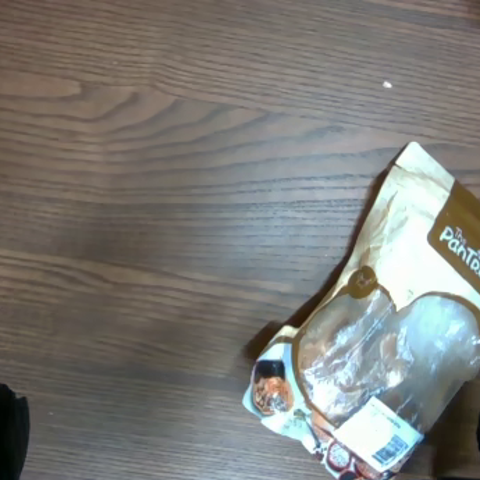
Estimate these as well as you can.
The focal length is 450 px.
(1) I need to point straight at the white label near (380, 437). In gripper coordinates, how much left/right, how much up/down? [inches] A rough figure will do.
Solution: Shift 4 inches right and 7 inches down.
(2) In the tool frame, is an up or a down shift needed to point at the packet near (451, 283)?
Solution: Go down.
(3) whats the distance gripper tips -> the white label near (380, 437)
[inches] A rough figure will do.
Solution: Estimated at 10 inches.
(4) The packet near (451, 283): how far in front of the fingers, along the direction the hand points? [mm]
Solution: 198 millimeters from the fingertips.
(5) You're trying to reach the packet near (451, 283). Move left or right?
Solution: Right, judging by the image.
